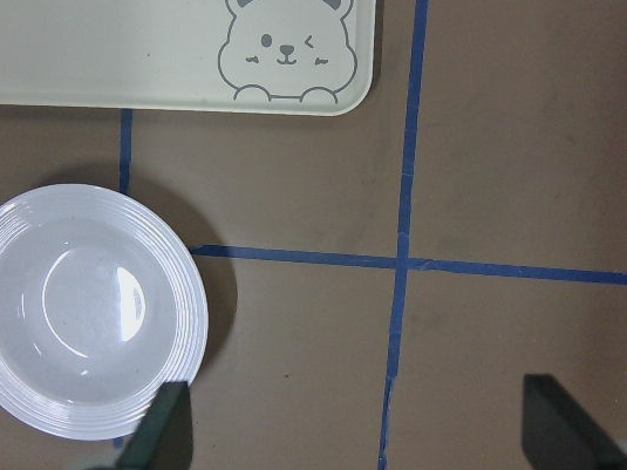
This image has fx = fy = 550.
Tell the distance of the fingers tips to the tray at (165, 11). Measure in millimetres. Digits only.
384
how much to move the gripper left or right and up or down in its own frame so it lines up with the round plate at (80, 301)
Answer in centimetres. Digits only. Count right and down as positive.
-21.8, 7.3
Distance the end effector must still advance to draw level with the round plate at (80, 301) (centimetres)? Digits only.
31.4
